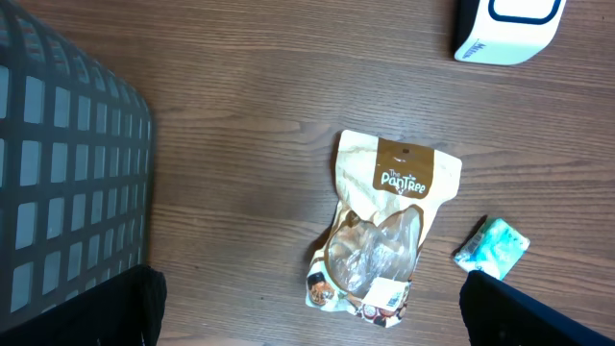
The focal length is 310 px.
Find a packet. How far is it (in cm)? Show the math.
Position in the image: (396, 177)
Endpoints: (362, 318), (404, 143)
Size in the image = sqrt((404 - 362)^2 + (318 - 143)^2) = 180 px
Physical size: about 21.3 cm
Depth = focal length * physical size / size in the image = 310 * 21.3 / 180 = 36.7 cm
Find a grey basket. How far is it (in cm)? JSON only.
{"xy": [78, 125], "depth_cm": 22.4}
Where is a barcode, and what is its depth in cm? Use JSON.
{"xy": [391, 304], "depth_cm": 37.3}
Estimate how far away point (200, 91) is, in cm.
39.0
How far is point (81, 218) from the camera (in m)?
0.24
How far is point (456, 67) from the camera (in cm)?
39.4
